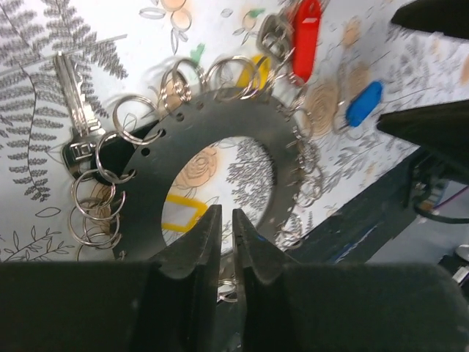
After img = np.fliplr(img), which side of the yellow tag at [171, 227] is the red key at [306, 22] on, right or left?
left
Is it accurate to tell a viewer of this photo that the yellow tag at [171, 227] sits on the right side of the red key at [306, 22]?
no
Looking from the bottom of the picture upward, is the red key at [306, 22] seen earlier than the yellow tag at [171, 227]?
no
